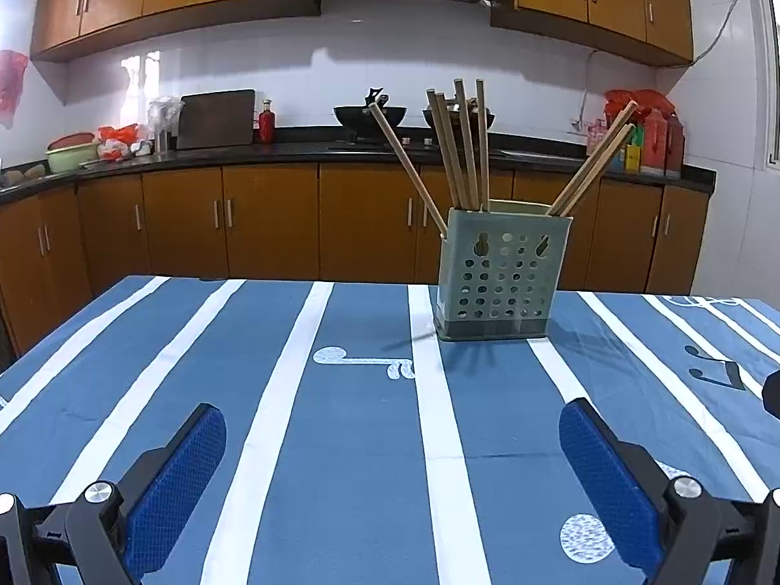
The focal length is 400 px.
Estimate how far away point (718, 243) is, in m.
1.550
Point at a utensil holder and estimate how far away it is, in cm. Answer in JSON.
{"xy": [500, 258], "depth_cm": 39.8}
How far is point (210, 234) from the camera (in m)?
1.483
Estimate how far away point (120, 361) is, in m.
0.341
